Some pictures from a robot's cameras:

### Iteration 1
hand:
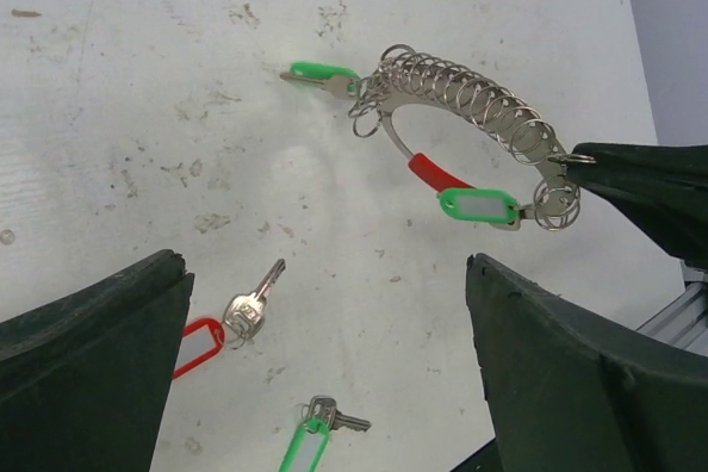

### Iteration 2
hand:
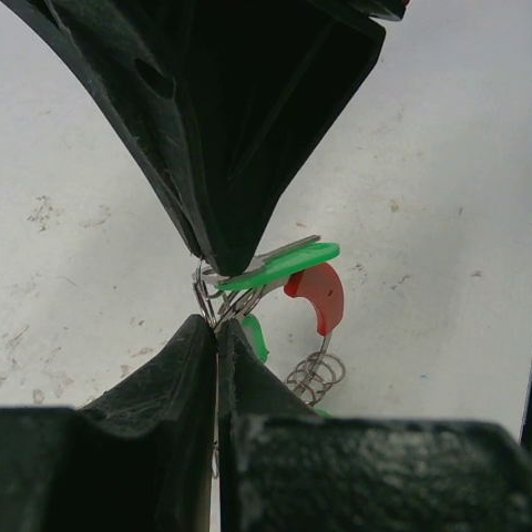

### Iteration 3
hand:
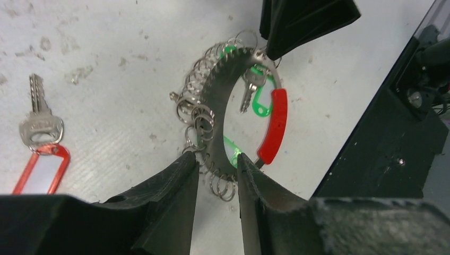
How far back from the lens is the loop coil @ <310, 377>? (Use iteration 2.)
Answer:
276 millimeters.
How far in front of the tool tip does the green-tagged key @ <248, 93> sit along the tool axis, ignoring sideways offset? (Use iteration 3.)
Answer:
95 millimeters.
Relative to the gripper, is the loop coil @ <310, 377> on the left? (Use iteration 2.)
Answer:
No.
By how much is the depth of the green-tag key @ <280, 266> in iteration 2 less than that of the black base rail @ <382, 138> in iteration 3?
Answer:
131 millimeters.
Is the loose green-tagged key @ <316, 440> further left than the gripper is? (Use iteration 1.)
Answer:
Yes.
